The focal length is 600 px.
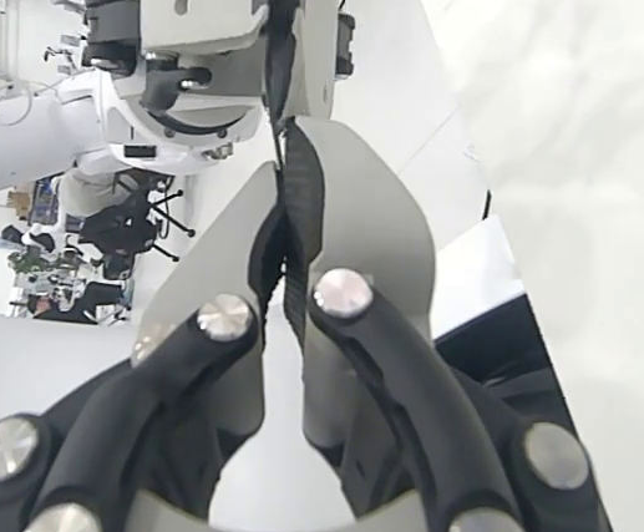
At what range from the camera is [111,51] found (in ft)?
0.51

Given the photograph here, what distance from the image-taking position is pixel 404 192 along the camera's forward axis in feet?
0.35

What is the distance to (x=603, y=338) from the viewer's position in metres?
0.25

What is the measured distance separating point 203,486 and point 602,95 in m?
0.25

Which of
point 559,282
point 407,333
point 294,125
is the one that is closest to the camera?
point 407,333

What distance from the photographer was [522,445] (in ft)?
0.25

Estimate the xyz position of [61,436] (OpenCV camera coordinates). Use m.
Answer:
(-0.034, 0.022, 0.077)

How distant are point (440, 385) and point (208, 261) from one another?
45 mm

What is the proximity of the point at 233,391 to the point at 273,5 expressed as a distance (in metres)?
0.09

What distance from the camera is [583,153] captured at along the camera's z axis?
0.861 ft

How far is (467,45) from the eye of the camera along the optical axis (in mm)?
340

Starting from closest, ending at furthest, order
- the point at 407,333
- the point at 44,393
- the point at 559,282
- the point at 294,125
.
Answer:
the point at 407,333 < the point at 294,125 < the point at 559,282 < the point at 44,393

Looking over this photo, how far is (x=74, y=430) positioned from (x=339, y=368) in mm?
38

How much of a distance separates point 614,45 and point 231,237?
0.23 metres

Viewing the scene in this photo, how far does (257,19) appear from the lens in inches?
4.38

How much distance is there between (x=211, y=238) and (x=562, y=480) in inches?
2.61

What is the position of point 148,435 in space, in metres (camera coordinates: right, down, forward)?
(-0.022, 0.021, 0.075)

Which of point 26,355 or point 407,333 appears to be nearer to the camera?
point 407,333

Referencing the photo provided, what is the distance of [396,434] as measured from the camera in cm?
7.7

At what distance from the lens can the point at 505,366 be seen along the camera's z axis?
0.78 metres

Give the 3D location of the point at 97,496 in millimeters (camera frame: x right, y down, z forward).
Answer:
(-25, 25, 66)

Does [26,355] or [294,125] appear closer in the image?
[294,125]
